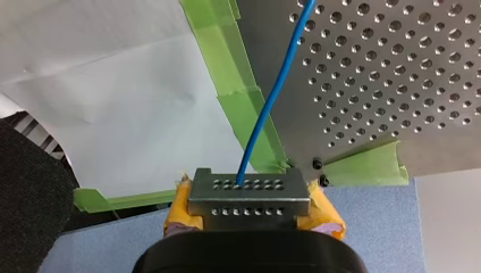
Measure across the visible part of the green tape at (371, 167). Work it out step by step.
Real span ≈ 7.4 cm
Edges: (332, 184), (398, 164)
Apparent span = sqrt((398 - 332)^2 + (184 - 164)^2) = 69 px
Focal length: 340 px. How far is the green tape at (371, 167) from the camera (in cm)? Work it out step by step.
Distance from the camera = focal length * real span / apparent span = 340 * 7.4 / 69 = 36.5 cm
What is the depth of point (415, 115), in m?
0.318
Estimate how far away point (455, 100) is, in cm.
30.1
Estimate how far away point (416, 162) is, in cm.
35.7
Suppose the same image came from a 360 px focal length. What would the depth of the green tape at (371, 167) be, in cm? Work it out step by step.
Distance from the camera = focal length * real span / apparent span = 360 * 7.4 / 69 = 38.6 cm
